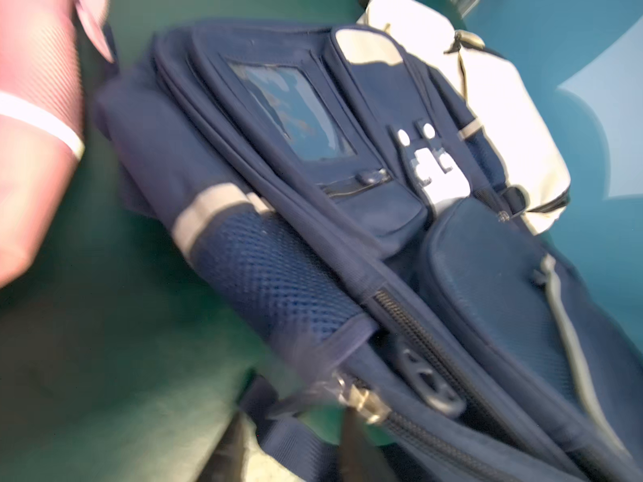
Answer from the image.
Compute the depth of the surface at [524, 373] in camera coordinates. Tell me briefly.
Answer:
I'd estimate 5.1 inches.
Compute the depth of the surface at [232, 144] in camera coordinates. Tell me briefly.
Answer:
I'd estimate 4.8 inches.
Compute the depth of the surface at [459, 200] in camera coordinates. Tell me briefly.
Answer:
I'd estimate 8.7 inches.
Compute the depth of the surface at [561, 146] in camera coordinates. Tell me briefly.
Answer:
I'd estimate 20.7 inches.
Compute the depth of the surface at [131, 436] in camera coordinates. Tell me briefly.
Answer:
I'd estimate 5.4 inches.
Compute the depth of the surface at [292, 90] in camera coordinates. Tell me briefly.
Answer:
I'd estimate 7.2 inches.
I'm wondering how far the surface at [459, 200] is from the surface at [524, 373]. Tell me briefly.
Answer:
About 5.0 inches apart.
